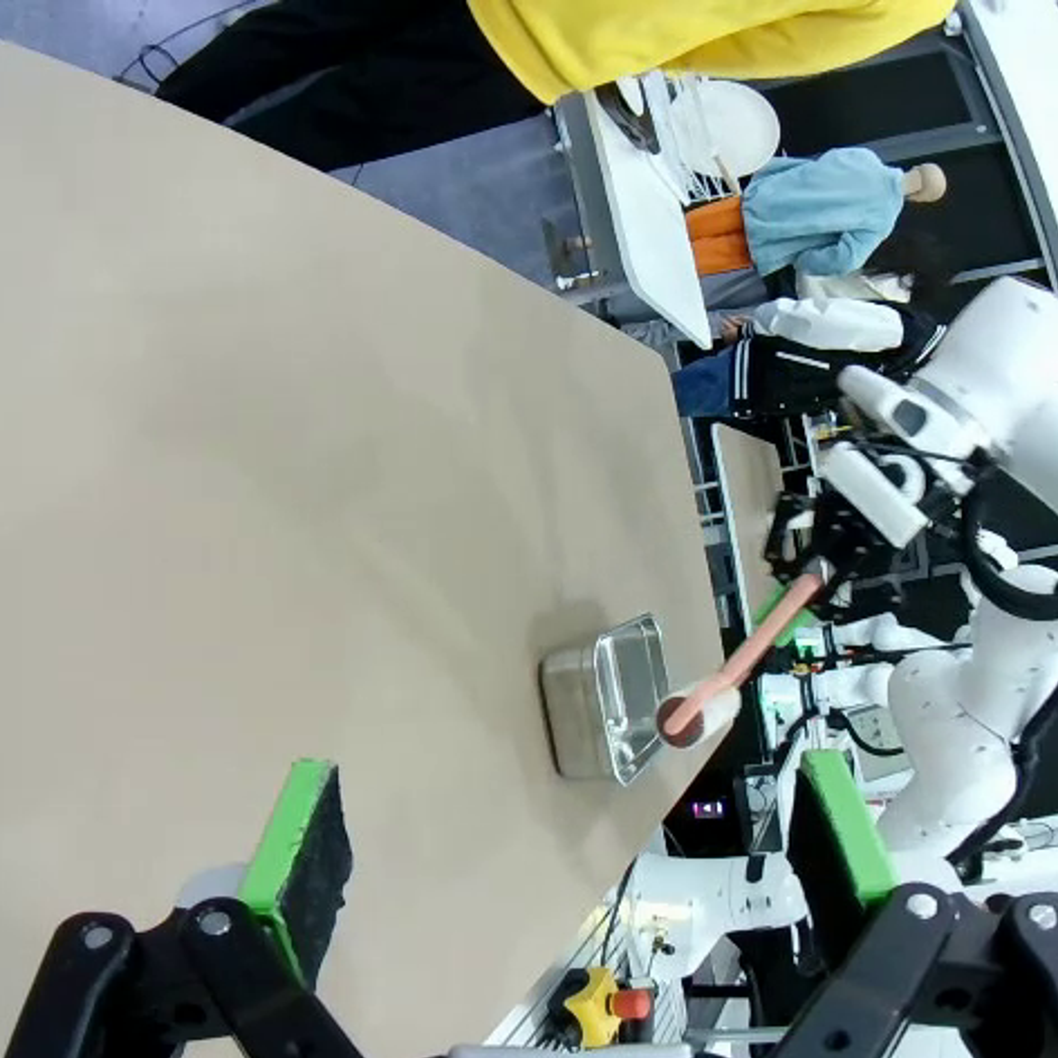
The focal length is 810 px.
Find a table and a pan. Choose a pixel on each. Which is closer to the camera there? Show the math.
Table: pixel (182, 494), depth ~ 35.2 cm
Pan: pixel (606, 695), depth ~ 63.5 cm
Compare the depths: 35.2 < 63.5
Answer: table
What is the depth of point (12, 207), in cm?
27.1
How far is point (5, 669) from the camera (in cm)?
25.3
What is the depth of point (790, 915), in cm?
102.9
